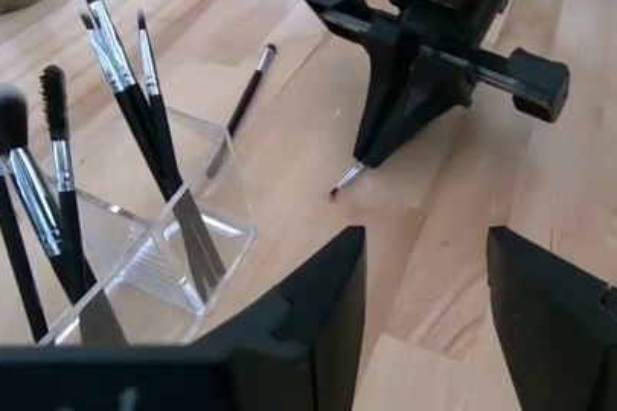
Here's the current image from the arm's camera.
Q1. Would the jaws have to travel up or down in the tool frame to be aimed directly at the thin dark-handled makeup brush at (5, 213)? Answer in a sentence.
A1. Go down.

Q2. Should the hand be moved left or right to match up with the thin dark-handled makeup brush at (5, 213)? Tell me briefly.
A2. Left, judging by the image.

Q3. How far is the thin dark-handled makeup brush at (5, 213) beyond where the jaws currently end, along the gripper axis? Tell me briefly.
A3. Still 0.080 m.

